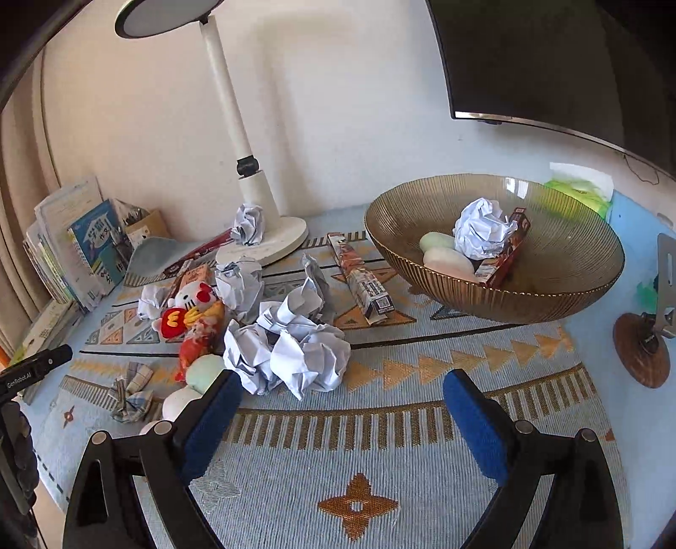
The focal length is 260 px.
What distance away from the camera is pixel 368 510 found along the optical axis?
0.11 meters

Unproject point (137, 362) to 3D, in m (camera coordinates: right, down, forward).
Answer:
(-0.257, 0.079, 0.248)

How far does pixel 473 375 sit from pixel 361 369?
0.278ft

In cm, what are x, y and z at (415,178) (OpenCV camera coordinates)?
(13.1, -21.5, 41.1)

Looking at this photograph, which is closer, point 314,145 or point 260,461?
point 260,461

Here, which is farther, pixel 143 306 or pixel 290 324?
pixel 143 306

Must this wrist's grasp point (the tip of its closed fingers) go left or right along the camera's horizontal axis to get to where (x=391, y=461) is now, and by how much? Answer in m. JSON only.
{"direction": "right", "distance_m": 0.030}

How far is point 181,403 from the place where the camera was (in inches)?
6.20

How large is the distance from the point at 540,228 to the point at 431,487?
12.26 inches

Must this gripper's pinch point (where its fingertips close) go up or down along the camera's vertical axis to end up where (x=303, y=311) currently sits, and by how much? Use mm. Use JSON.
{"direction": "up", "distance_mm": 28}

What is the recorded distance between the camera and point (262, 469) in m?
0.14

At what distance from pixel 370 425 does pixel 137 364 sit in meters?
0.27

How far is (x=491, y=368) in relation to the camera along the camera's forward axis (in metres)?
0.17

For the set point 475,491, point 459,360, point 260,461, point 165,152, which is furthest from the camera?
point 165,152

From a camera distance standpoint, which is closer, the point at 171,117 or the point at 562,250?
the point at 562,250

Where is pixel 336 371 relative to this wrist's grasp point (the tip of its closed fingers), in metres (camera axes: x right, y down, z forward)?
(-0.003, 0.007, 0.027)

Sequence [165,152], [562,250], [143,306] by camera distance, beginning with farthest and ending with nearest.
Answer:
[165,152], [143,306], [562,250]

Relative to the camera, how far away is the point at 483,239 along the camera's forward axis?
20.7cm

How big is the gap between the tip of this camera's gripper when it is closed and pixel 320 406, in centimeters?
6.3

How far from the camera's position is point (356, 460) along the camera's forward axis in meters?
0.14

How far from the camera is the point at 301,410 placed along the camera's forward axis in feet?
0.57

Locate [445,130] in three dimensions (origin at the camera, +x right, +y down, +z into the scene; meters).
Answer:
(0.178, -0.287, 0.347)

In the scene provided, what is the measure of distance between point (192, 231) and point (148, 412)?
440 mm

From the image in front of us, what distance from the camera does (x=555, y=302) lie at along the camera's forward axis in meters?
0.11

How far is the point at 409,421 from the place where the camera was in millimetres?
152

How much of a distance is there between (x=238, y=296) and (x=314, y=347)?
0.12 meters

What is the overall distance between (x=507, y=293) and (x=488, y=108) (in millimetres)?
296
